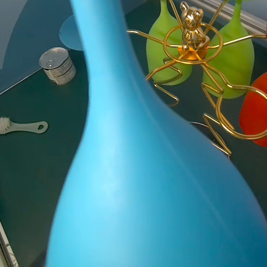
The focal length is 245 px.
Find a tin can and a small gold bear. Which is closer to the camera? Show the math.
Tin can: pixel (57, 65), depth ≈ 63.2 cm
Small gold bear: pixel (191, 26), depth ≈ 25.6 cm
Compare the depths: 25.6 < 63.2
Closer: small gold bear
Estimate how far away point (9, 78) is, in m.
0.741
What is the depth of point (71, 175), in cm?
6.8
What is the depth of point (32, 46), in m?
0.737
